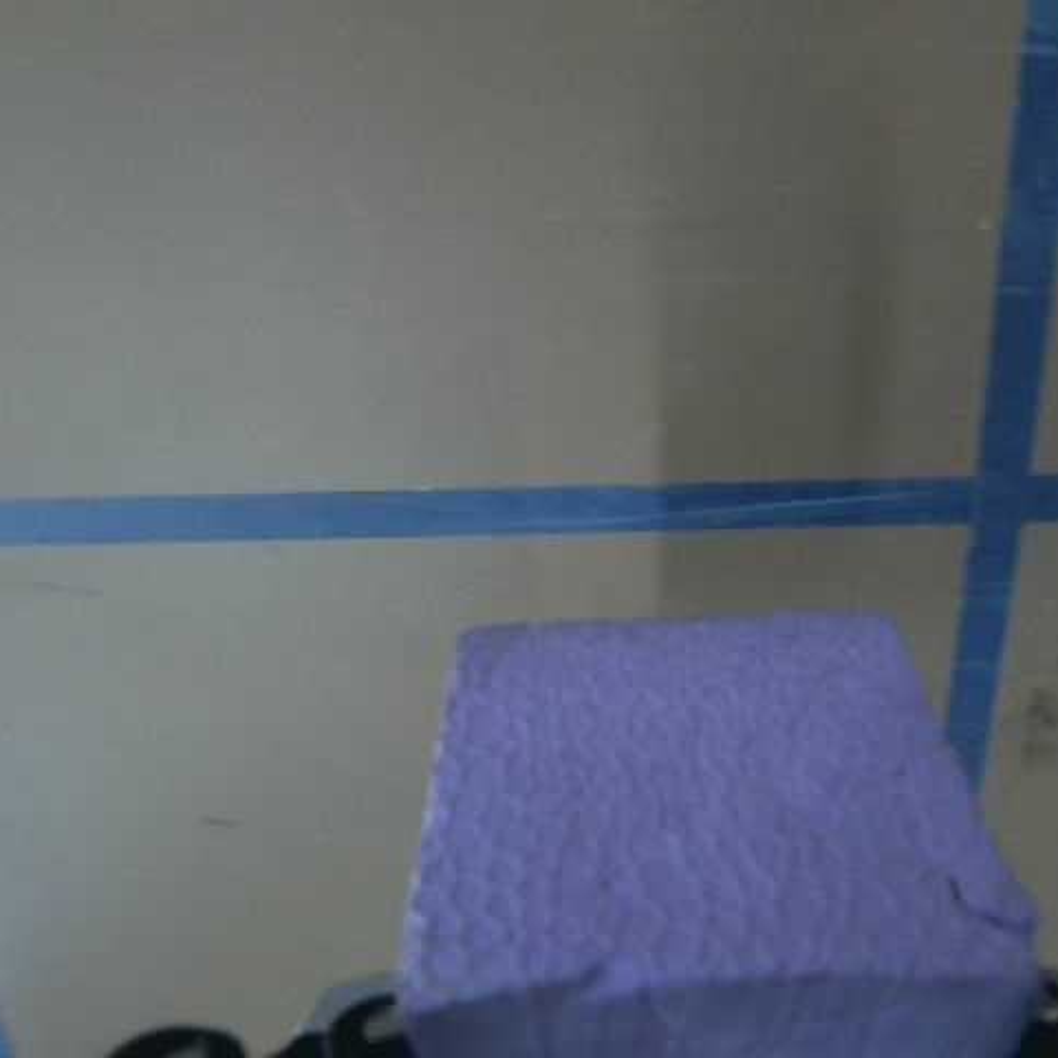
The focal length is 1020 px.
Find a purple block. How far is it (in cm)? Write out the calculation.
Position in the image: (708, 843)
Edges: (424, 835), (988, 835)
Size in pixels = 988 - 424 = 564 px
Real size ≈ 5.8 cm
Depth = focal length × real size / size in pixels = 1020 × 5.8 / 564 = 10.5 cm
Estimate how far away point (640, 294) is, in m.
0.18
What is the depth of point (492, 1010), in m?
0.09
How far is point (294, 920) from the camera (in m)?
0.25
